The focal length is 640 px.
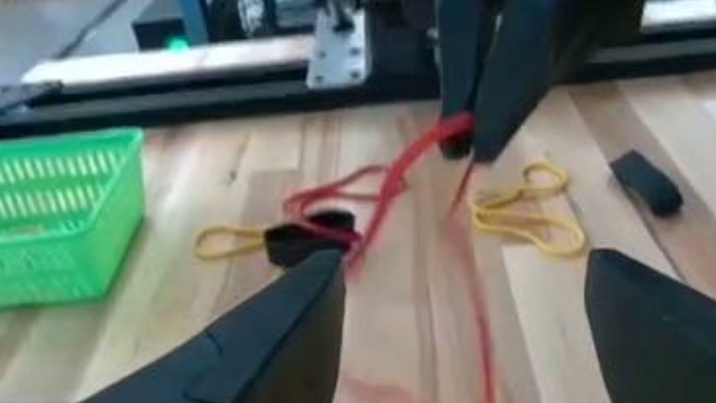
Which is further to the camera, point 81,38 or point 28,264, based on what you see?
point 81,38

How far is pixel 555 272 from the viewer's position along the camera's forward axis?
348mm

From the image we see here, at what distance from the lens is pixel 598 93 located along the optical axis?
0.508 meters

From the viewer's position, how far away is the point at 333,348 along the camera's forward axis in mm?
97

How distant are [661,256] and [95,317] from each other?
12.58 inches

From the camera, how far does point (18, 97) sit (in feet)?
1.980

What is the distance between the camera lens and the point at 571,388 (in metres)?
0.286

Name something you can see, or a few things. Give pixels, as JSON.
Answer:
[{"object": "red band", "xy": [394, 173]}]

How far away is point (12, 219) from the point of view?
462 millimetres

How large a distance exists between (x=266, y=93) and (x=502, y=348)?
327 millimetres

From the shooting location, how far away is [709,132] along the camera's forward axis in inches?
17.28

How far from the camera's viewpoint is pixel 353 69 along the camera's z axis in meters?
0.559

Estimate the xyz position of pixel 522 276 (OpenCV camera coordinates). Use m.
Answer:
(0.092, 0.041, 0.349)

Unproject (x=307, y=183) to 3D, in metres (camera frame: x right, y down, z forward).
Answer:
(-0.034, -0.013, 0.459)

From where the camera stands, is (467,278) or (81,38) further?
(81,38)

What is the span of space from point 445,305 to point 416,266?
1.44 inches

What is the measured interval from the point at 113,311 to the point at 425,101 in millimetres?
295

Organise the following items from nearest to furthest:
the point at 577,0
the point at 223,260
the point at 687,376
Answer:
the point at 687,376 → the point at 577,0 → the point at 223,260
